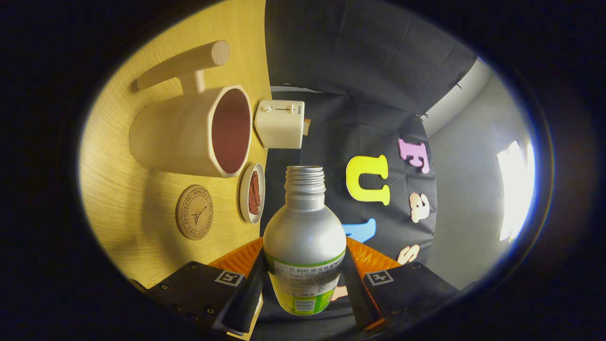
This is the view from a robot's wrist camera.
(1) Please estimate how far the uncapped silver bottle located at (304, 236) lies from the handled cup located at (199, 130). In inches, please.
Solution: 3.7 inches.
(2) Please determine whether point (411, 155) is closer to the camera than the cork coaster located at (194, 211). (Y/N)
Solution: N.
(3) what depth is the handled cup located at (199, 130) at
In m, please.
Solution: 0.066 metres.
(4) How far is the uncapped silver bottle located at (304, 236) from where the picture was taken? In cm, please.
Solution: 8.9 centimetres.
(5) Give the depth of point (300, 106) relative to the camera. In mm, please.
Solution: 433 millimetres.
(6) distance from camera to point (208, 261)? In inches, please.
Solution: 7.1 inches.
